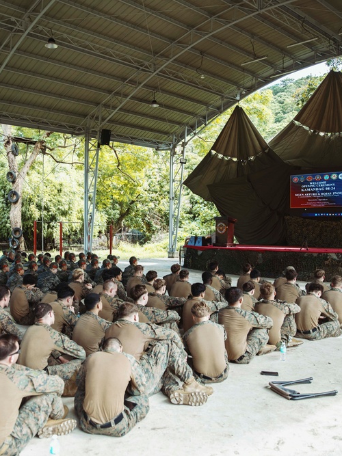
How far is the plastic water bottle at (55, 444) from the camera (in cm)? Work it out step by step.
Edges: (55, 435), (54, 455)
Physical size ≈ 14.2 cm
Size in pixels = sqrt((55 - 54)^2 + (455 - 435)^2) = 20 px
Focal length ≈ 440 px
Distance from the camera = focal length * physical size / size in pixels = 440 * 14.2 / 20 = 312.4 cm
